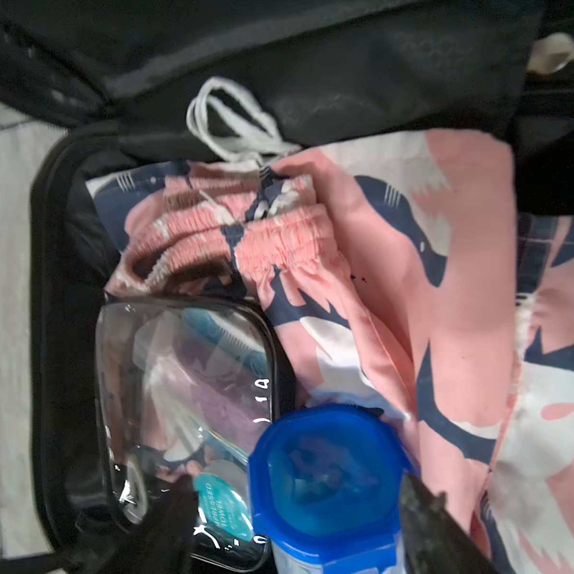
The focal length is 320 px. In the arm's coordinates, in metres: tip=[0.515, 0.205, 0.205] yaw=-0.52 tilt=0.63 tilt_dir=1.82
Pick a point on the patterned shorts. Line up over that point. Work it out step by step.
Patterned shorts: at (469, 298)
Where the gripper would land: (369, 392)
Gap right in the picture ~ 0.049 m
Gap up in the picture ~ 0.053 m
Picture right, in the arm's axes = (cos(yaw), sin(yaw)) = (cos(-0.52), sin(-0.52)) = (0.868, -0.497)
Picture up, in the arm's axes = (-sin(yaw), cos(yaw)) = (0.497, 0.868)
Move = gap right * picture right + gap up * picture up = 0.049 * (0.868, -0.497) + 0.053 * (0.497, 0.868) = (0.069, 0.022) m
Goal = tip + move = (0.515, 0.205) + (0.069, 0.022) = (0.584, 0.227) m
Distance to move = sqrt(0.069**2 + 0.022**2) = 0.072 m
Lined up before moving (within 0.02 m)? 0.072 >= 0.02, so no
